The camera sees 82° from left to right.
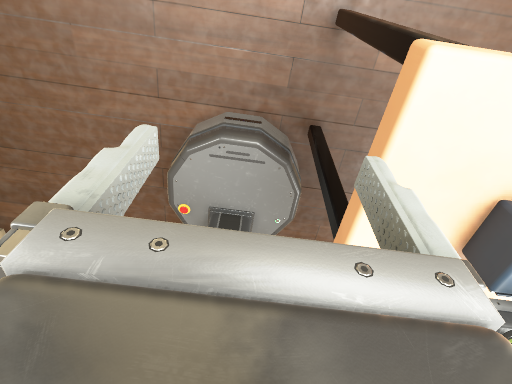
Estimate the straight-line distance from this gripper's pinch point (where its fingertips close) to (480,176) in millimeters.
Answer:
434

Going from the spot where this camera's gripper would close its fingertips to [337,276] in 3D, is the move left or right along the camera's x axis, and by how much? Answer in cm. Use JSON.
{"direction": "right", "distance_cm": 1.7}

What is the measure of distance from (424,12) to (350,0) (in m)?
0.252

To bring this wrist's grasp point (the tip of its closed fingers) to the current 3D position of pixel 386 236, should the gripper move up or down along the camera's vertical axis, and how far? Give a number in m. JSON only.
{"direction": "down", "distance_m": 0.038}

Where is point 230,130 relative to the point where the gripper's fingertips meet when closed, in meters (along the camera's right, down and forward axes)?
(-0.091, -0.194, 0.863)

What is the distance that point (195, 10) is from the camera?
3.297 feet

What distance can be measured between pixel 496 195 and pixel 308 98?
810mm

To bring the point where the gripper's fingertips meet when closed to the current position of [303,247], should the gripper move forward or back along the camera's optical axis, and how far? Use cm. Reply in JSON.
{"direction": "back", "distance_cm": 8.6}

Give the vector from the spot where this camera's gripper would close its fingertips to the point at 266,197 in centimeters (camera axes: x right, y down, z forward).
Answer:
(3.7, 4.0, 95.7)

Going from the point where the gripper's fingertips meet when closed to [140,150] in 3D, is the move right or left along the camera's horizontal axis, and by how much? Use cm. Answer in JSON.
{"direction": "left", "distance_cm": 5.5}

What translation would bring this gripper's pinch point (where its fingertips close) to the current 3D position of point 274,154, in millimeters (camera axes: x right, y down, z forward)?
(61, -110, 857)

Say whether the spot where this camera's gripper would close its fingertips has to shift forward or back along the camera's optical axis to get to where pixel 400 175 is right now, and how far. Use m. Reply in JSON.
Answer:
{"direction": "forward", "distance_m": 0.283}

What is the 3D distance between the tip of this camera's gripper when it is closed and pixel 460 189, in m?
0.428

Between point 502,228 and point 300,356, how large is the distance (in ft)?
1.759

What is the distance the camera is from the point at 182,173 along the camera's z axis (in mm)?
1073

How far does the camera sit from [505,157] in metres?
0.422

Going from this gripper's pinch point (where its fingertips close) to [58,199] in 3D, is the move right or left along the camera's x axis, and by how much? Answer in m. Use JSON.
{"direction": "left", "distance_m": 0.068}

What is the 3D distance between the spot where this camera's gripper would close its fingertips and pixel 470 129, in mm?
379

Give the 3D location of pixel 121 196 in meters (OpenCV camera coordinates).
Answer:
(-0.054, 0.002, 0.119)

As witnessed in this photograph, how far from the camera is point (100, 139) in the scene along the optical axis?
1297mm
